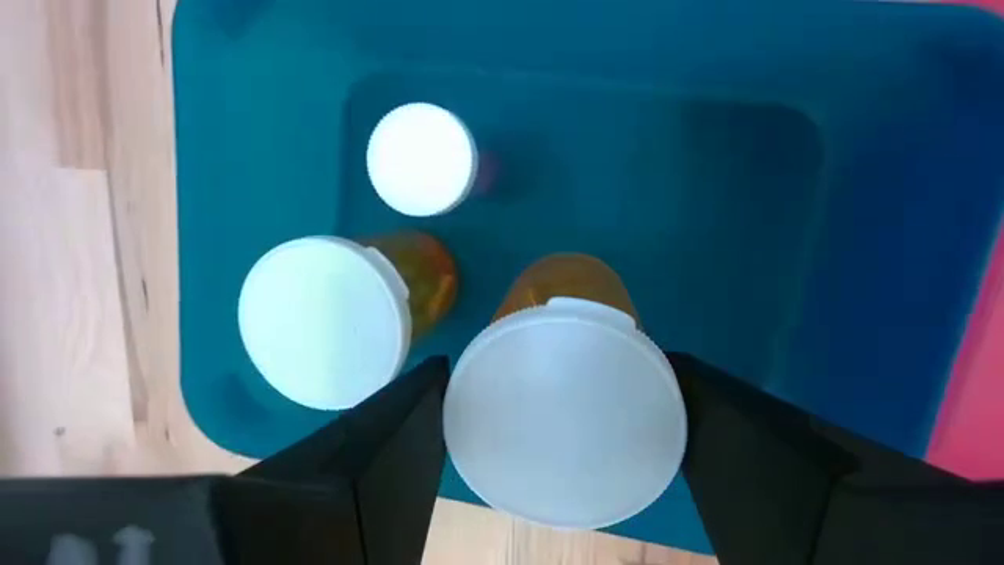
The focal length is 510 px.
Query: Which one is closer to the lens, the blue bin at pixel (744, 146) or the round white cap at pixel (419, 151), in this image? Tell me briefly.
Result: The round white cap is closer to the camera.
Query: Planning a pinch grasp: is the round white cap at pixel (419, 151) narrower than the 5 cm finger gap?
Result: yes
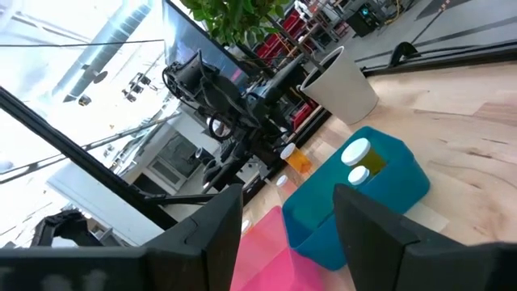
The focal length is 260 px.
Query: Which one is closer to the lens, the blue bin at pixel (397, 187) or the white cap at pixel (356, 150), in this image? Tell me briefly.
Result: The blue bin is closer to the camera.
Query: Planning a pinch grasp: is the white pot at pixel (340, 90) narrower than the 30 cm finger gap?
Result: yes
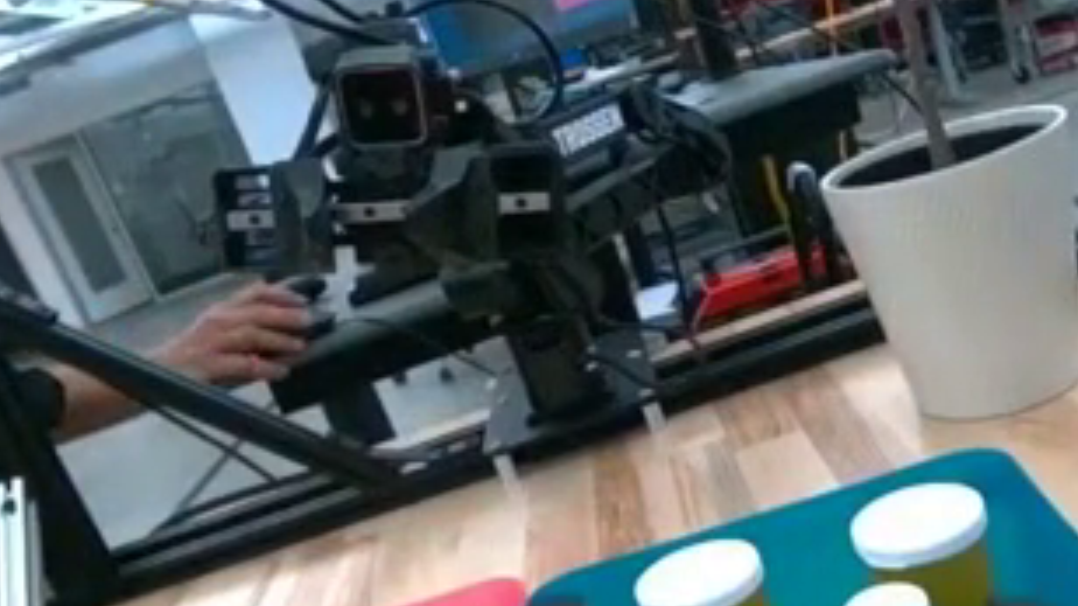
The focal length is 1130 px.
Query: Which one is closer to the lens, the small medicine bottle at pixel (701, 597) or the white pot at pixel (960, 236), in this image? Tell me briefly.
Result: The small medicine bottle is closer to the camera.
